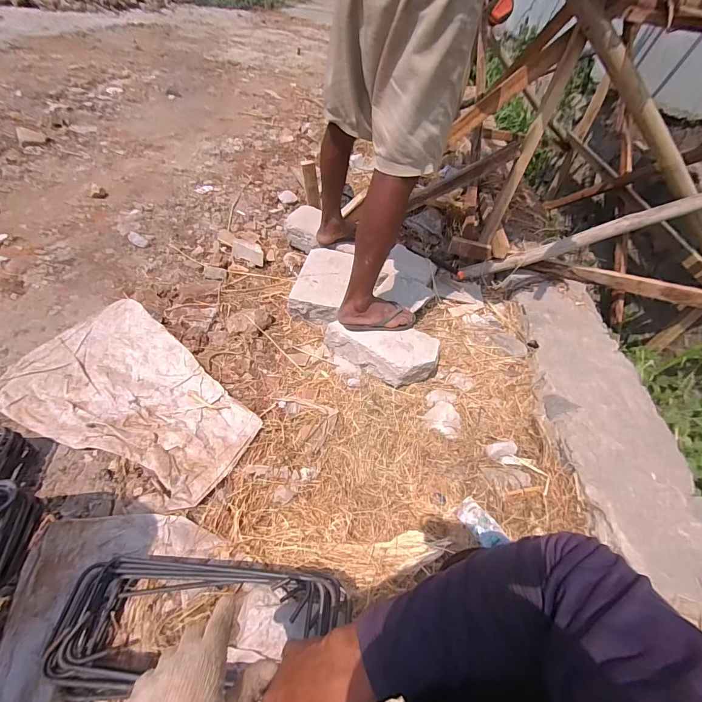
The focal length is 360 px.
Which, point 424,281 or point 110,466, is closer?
point 110,466

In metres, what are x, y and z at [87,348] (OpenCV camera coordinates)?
(-0.766, -0.008, 1.040)

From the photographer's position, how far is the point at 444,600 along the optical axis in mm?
300

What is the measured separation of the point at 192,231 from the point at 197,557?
1.347 meters

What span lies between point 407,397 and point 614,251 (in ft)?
7.042

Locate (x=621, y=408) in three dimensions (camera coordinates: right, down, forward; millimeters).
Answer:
(805, 173, 1064)

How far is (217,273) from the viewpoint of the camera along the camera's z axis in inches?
52.25

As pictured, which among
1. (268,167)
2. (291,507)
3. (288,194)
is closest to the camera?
(291,507)

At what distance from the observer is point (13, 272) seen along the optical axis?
4.131 ft

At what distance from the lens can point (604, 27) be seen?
3.540ft

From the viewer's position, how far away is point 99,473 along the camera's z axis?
2.657 ft

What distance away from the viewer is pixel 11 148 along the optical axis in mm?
1983

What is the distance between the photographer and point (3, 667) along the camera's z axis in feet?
1.842

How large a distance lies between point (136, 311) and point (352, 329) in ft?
2.220

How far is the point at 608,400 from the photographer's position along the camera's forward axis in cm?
107.7

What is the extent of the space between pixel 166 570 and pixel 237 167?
2164 millimetres

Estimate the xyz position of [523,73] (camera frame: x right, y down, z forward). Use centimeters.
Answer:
(60.7, -97.9, 125.9)

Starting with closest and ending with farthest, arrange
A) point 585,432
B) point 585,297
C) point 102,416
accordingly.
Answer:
point 102,416 → point 585,432 → point 585,297

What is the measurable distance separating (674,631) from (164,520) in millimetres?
816

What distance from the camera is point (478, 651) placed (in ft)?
0.905

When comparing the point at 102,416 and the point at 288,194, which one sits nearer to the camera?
the point at 102,416

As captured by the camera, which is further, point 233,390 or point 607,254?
point 607,254

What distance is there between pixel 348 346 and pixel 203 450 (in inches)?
19.12
